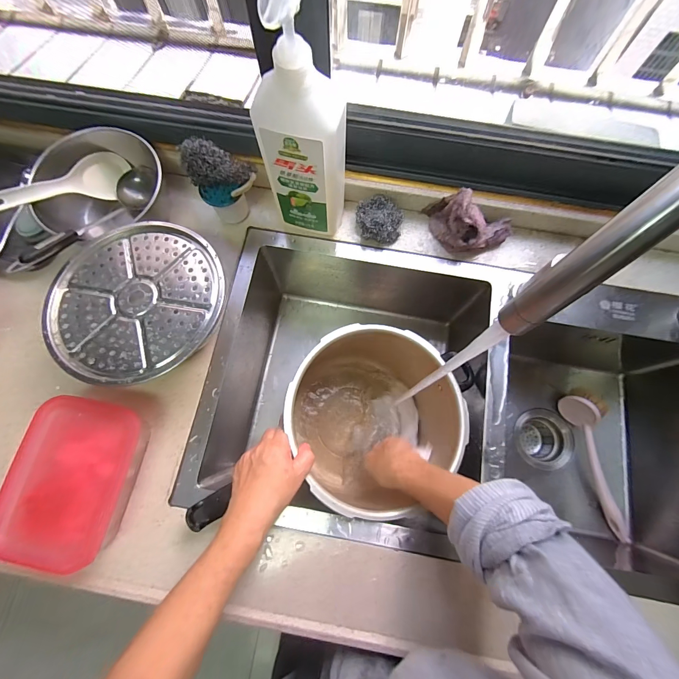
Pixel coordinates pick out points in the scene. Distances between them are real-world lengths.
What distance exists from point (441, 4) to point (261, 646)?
5.254ft

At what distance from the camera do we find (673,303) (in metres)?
0.504

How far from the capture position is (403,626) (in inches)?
15.23

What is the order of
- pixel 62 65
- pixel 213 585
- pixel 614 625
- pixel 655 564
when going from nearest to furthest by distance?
1. pixel 614 625
2. pixel 213 585
3. pixel 655 564
4. pixel 62 65

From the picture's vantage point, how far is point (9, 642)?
1.040 meters

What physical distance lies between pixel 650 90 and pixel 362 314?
0.619 m

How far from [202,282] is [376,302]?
36.3 cm

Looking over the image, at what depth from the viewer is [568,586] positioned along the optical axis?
23.5 cm

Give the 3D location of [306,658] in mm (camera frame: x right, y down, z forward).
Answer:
(-59, 577, 611)

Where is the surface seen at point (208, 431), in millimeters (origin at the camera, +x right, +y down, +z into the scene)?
(-176, 124, 455)

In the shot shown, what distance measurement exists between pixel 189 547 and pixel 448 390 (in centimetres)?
40.3

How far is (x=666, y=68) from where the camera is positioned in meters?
0.554

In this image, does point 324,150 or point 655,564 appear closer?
point 324,150

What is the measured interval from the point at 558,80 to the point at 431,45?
0.763 feet

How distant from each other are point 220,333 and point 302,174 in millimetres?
243

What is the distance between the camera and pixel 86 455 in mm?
395

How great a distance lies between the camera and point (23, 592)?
3.511 feet

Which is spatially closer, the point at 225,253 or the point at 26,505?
the point at 26,505

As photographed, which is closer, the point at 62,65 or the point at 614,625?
the point at 614,625

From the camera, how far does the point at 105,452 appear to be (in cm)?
39.4

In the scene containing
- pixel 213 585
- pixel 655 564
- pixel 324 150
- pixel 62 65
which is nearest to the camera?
pixel 213 585

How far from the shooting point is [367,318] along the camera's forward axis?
68.1 cm

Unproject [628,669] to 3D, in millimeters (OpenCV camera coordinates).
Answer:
(156, 177, 181)
